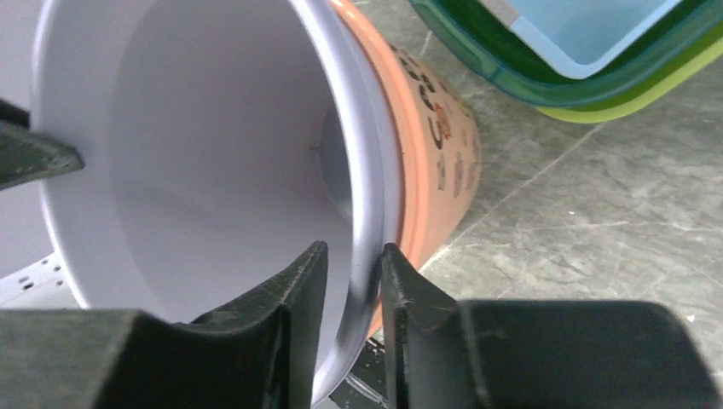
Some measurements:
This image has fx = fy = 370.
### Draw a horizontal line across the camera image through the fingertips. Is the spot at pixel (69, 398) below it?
Yes.

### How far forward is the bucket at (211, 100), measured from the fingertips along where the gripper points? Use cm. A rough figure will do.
Approx. 15 centimeters.

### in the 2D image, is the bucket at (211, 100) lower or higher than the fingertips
In the 2D image, the bucket at (211, 100) appears higher than the fingertips.

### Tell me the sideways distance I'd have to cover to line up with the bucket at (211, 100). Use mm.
Maybe 112 millimeters left.

